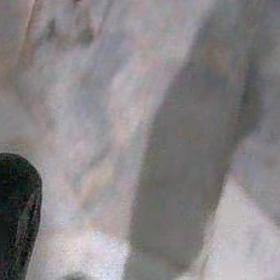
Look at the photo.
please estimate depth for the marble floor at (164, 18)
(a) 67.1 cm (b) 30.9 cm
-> a
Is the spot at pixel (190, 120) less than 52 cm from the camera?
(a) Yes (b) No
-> b
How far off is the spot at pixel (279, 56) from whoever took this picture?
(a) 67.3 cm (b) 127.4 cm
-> a
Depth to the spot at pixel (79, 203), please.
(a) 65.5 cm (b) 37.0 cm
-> a
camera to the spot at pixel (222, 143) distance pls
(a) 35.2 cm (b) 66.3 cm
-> b
